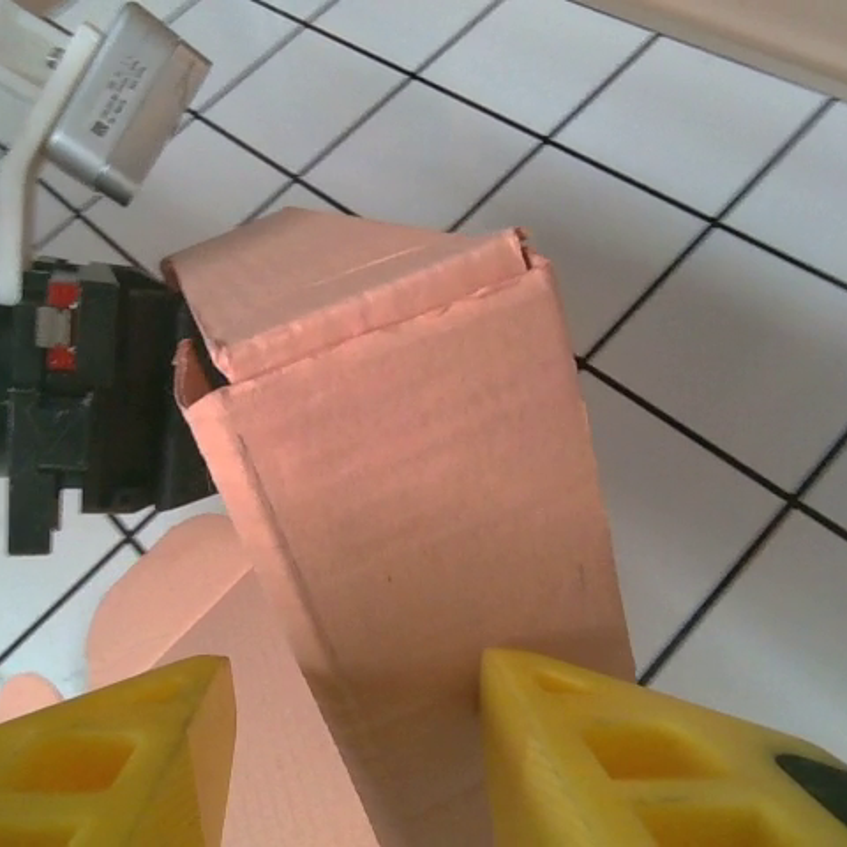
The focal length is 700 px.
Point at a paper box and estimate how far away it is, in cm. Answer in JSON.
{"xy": [396, 433], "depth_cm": 8.0}
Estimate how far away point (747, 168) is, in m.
0.341
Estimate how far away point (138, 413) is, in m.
0.186
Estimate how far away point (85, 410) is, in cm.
15.9
